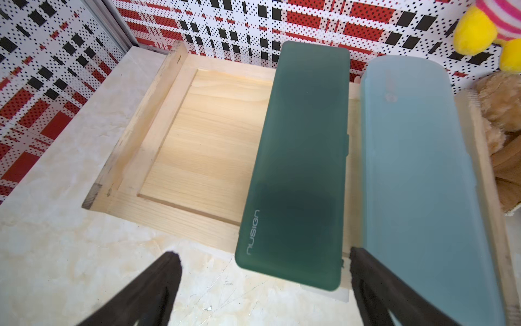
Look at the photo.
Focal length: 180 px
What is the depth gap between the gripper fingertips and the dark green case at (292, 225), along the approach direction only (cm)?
3.5 centimeters

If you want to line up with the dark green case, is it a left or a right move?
right

